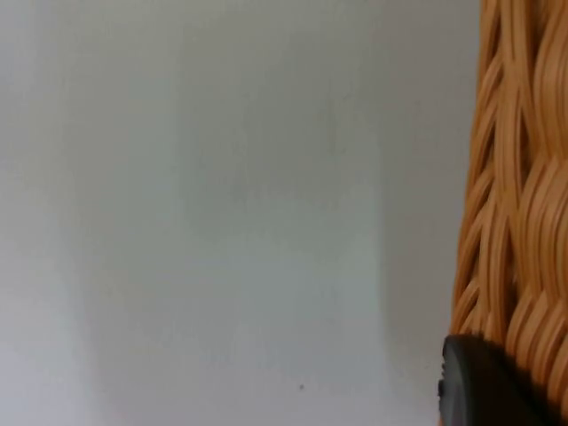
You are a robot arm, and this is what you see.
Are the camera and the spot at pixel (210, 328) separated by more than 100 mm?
yes
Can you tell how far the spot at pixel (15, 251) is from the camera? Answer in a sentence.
The spot at pixel (15, 251) has a depth from the camera of 186 mm.
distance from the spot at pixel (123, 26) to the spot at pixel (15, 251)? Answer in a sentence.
Between the spot at pixel (123, 26) and the spot at pixel (15, 251), the distance is 85 mm.
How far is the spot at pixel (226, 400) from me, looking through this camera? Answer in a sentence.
The spot at pixel (226, 400) sits 226 mm from the camera.
